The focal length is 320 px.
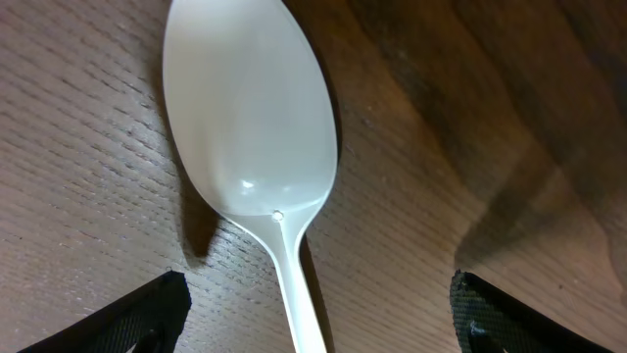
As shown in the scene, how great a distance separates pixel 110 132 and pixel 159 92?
17 mm

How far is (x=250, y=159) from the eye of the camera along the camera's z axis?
0.078 metres

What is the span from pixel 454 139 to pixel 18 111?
104 millimetres

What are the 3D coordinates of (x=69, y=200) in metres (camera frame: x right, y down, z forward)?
(-0.068, 0.006, 0.087)

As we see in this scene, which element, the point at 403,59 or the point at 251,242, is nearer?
the point at 403,59

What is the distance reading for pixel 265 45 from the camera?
0.065m

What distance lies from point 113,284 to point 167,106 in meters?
0.071

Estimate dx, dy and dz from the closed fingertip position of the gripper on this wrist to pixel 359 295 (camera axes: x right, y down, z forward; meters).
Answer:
(0.016, 0.007, 0.015)

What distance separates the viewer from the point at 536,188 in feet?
0.282

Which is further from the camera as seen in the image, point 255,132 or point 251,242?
point 251,242

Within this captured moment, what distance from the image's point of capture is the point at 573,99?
0.072 meters

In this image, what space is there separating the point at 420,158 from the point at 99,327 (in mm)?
79

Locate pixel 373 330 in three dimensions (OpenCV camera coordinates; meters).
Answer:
(0.022, 0.059, 0.121)

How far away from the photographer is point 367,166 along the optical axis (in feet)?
0.269

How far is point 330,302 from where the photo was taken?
112 millimetres

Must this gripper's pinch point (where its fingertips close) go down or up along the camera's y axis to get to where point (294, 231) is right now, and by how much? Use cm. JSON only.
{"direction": "up", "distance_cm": 1.8}

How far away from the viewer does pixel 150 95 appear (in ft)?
0.235

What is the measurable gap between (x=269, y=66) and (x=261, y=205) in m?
0.036

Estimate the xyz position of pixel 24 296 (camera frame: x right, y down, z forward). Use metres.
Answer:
(-0.102, 0.042, 0.110)

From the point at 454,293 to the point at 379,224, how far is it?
0.103 ft

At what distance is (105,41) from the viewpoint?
2.57 inches

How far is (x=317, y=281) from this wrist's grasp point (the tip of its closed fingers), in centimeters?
1.1

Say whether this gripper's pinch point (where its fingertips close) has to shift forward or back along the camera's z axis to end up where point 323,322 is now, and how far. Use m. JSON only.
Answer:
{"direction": "forward", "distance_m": 0.023}

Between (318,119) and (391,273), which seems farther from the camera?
(391,273)

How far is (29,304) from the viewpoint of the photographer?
112 millimetres
